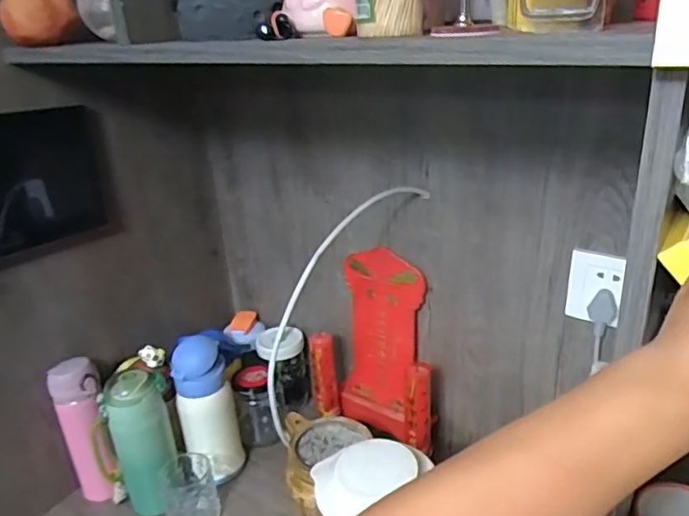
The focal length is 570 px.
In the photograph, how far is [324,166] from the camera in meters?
0.83

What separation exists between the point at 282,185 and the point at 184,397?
346 mm

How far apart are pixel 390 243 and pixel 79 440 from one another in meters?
0.53

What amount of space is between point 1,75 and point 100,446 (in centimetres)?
55.9

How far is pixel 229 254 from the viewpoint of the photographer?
104.5cm

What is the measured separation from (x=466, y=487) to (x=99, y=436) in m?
0.66

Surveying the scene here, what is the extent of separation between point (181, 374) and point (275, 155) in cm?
34.9

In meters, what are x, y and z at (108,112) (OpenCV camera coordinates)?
(-0.312, -0.193, 0.768)

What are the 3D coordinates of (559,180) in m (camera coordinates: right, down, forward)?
(0.246, -0.089, 0.636)

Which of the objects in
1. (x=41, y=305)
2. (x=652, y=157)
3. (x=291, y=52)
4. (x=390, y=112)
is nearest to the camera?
(x=652, y=157)

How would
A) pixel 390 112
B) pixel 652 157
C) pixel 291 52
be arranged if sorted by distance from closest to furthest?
1. pixel 652 157
2. pixel 291 52
3. pixel 390 112

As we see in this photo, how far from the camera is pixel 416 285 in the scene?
0.81 meters

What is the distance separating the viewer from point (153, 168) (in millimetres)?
857

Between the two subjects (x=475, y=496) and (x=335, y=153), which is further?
(x=335, y=153)

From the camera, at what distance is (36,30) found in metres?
0.63

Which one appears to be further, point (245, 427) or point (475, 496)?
point (245, 427)

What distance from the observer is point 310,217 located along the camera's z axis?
897mm

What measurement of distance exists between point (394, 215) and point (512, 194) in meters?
0.18

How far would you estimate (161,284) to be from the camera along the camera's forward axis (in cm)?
93.5

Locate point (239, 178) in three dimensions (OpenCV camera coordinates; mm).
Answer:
(-174, -132, 951)

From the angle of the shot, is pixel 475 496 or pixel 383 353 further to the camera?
pixel 383 353

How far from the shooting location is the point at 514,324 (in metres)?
0.74

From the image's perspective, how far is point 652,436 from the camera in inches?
9.95
